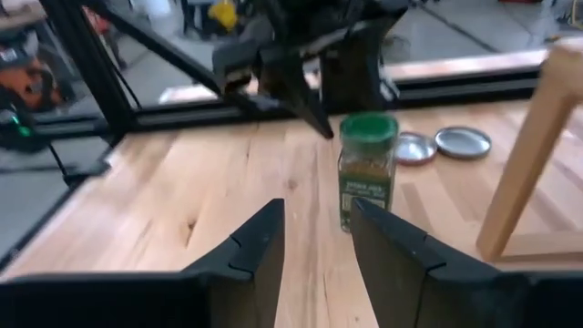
Prompt: Can you tell which is nearer the fingertips, the dark green label at (371, 189) or the small round dish at (465, 144)?
Response: The dark green label

Prompt: how much distance between gripper fingers and the green-capped spice jar at (369, 128)
Response: 132 mm

